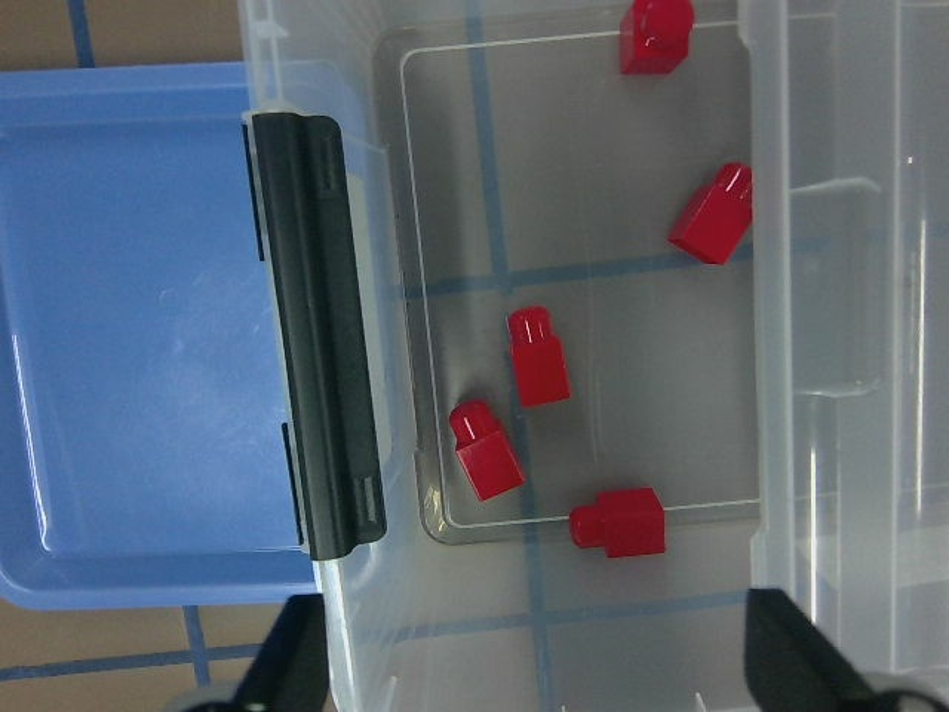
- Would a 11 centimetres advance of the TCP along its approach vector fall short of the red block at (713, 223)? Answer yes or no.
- yes
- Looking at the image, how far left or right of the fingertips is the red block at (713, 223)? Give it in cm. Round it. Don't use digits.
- right by twelve centimetres
